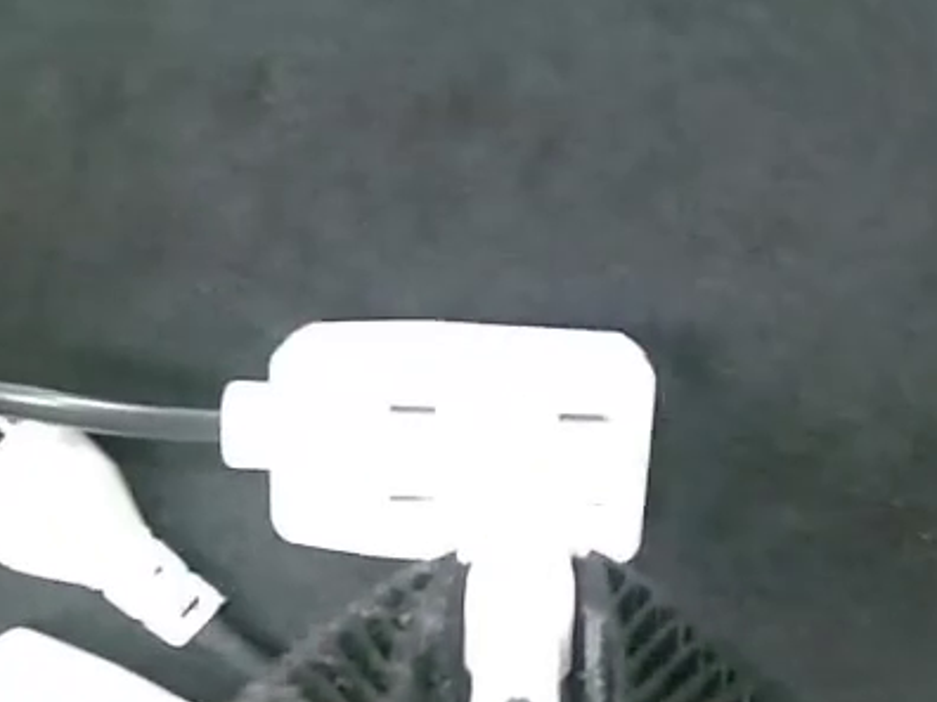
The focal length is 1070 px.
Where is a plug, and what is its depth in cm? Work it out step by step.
Position in the image: (48, 509)
Edges: (18, 571), (79, 430)
Size in the image = √((79 - 18)² + (571 - 430)²) = 154 px
Real size ≈ 2.3 cm
Distance = focal length × real size / size in the image = 1070 × 2.3 / 154 = 16.0 cm
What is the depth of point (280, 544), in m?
0.162
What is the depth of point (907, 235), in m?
0.153
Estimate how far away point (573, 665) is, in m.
0.126
